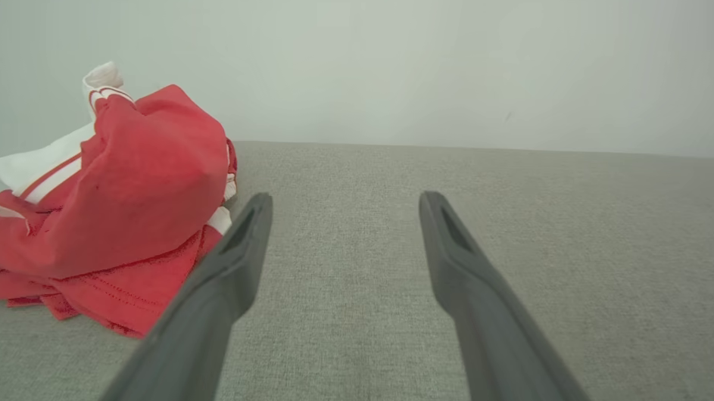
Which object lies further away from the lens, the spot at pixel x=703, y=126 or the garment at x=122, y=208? The spot at pixel x=703, y=126 sits farther back.
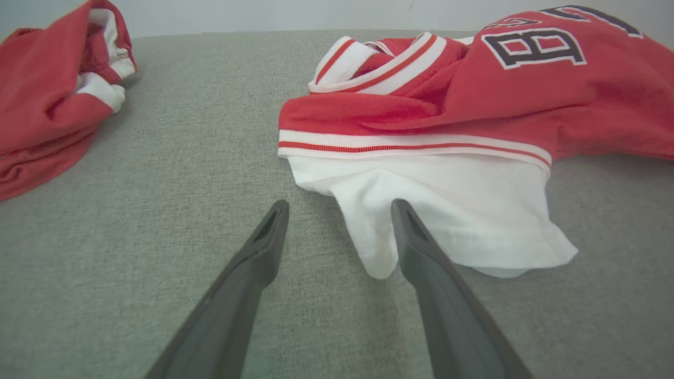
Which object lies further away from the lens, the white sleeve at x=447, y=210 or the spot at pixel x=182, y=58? The spot at pixel x=182, y=58 sits farther back.
